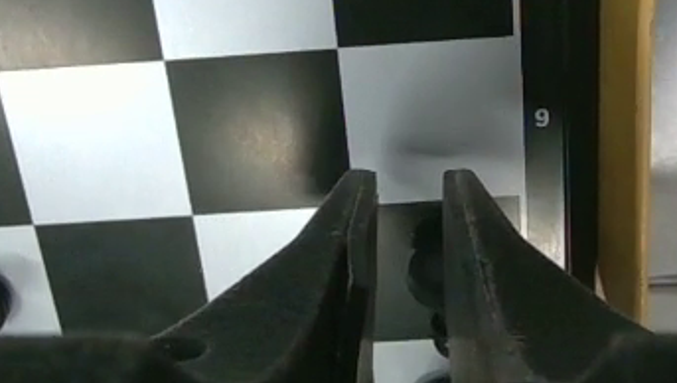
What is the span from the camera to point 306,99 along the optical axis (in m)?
0.158

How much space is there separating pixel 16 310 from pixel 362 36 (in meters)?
0.092

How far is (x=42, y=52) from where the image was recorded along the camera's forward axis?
0.158 m

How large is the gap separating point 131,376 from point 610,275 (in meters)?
0.131

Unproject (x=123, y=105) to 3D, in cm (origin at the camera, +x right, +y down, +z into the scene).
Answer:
(-3.9, -1.6, 16.1)

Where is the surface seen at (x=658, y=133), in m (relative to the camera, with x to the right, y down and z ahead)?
(0.064, -0.012, 0.167)

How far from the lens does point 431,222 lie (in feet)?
0.545

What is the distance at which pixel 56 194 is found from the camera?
0.171 metres

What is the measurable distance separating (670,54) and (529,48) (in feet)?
0.104

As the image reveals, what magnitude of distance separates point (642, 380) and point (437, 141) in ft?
0.416

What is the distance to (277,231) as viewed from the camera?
0.171 meters

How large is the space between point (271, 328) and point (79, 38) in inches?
3.70

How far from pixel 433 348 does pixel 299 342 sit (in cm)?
10.7

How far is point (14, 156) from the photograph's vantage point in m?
0.168

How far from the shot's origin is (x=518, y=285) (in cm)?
9.2

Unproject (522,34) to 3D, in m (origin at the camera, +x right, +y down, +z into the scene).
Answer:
(0.033, -0.028, 0.148)

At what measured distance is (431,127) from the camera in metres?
0.158

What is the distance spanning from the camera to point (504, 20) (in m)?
0.148
